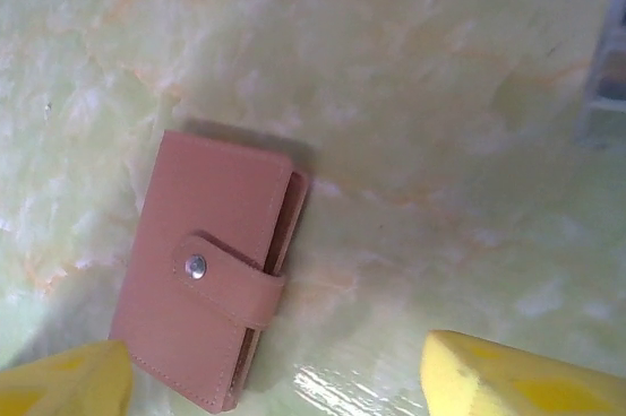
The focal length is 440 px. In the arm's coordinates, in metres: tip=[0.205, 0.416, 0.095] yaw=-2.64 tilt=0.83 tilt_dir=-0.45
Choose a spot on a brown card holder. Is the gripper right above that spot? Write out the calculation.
Brown card holder: at (204, 284)
Where the gripper would land: (393, 321)
Gap right in the image ≈ -0.070 m
Gap up in the image ≈ 0.014 m
Image right, in the arm's axes = (cos(yaw), sin(yaw)) = (cos(-2.64), sin(-2.64)) = (-0.877, -0.481)
Image up, in the arm's axes = (-sin(yaw), cos(yaw)) = (0.481, -0.877)
Move = gap right × image right + gap up × image up = -0.070 × (-0.877, -0.481) + 0.014 × (0.481, -0.877) = (0.068, 0.021) m
Target = tip + move = (0.205, 0.416) + (0.068, 0.021) = (0.273, 0.437) m
Distance to move = √(0.068² + 0.021²) = 0.071 m
Lined up (within 0.02 m)? 0.071 ≥ 0.02, so no
